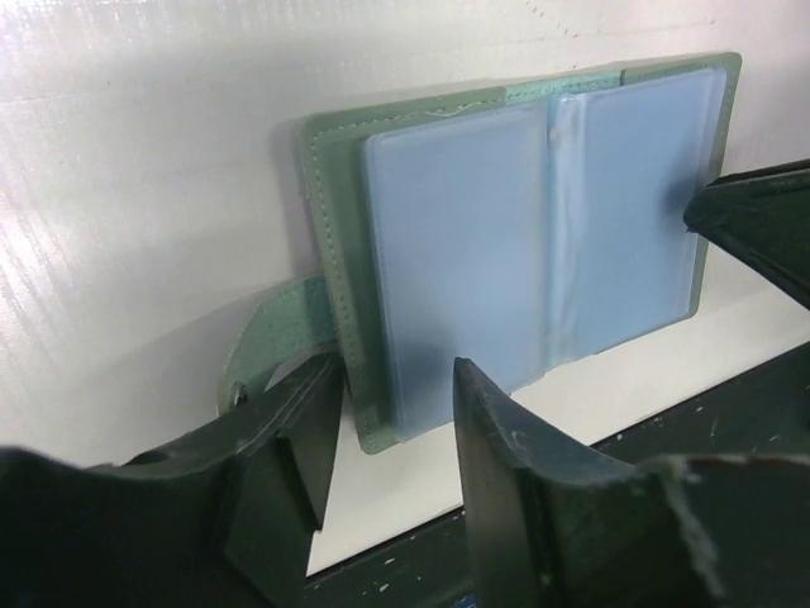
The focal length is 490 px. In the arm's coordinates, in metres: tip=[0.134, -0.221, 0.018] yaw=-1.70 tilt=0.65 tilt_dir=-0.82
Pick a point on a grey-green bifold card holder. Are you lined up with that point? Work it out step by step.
Grey-green bifold card holder: pixel (499, 224)
Going straight down, the gripper lands at: (390, 355)
Offset right in the picture ~ 0.037 m
Offset up in the picture ~ 0.037 m
Picture right, in the arm's axes = (cos(yaw), sin(yaw)) = (cos(-1.70), sin(-1.70)) = (-0.129, -0.992)
Picture up, in the arm's axes = (-sin(yaw), cos(yaw)) = (0.992, -0.129)
Move = offset right * picture right + offset up * picture up = 0.037 * (-0.129, -0.992) + 0.037 * (0.992, -0.129) = (0.032, -0.041) m
Goal = tip + move = (0.134, -0.221) + (0.032, -0.041) = (0.166, -0.262) m
Distance to move = sqrt(0.032**2 + (-0.041)**2) = 0.052 m
Lined up (within 0.02 m)? 0.052 >= 0.02, so no
